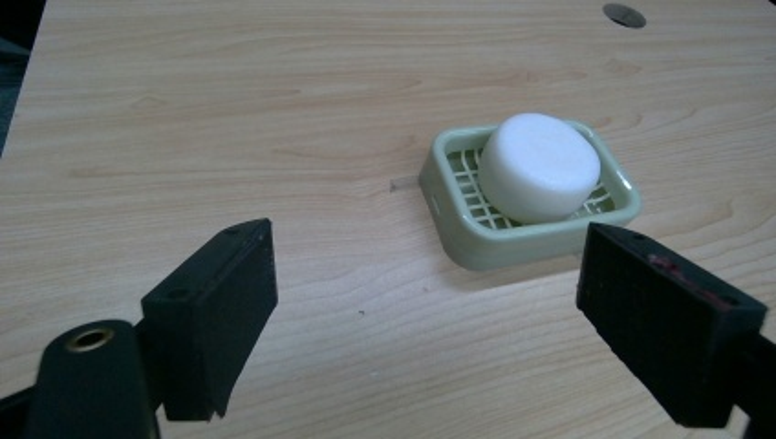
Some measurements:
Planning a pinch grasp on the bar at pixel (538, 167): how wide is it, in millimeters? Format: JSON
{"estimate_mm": 62}
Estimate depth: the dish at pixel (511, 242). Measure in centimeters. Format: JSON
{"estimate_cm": 21.7}
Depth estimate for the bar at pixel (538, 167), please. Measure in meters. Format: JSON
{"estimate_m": 0.217}
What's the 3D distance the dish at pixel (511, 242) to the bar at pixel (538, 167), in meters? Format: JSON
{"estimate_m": 0.044}
